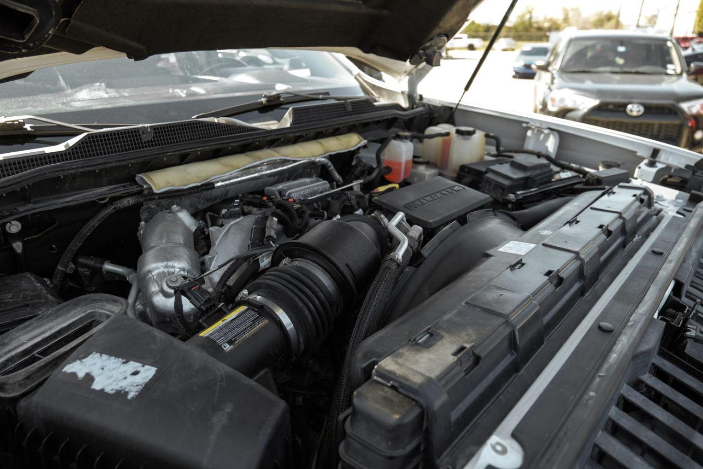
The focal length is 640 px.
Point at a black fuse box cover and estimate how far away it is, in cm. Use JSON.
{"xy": [434, 202], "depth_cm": 165.3}
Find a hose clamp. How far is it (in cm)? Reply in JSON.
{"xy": [280, 319], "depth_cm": 123.1}
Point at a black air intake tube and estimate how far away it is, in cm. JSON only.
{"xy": [298, 295], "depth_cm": 126.7}
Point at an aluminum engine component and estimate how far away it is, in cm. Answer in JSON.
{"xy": [166, 264], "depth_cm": 139.6}
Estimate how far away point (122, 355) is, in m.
1.087
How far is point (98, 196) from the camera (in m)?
1.442
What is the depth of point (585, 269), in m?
1.288
